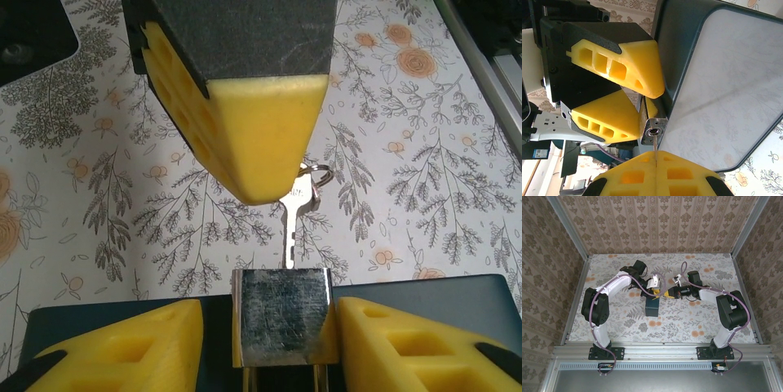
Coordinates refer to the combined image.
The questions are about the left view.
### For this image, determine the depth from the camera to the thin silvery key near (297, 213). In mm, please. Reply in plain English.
In this image, the depth of the thin silvery key near (297, 213) is roughly 107 mm.

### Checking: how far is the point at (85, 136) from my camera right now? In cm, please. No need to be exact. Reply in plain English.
The range from the camera to the point at (85, 136) is 27 cm.

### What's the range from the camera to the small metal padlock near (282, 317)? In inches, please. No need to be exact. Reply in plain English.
The estimated depth of the small metal padlock near (282, 317) from the camera is 3 in.

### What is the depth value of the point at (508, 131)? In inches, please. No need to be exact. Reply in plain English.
The point at (508, 131) sits 11 in from the camera.

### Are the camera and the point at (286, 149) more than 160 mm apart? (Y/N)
N.

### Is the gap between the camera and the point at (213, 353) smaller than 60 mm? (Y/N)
N.

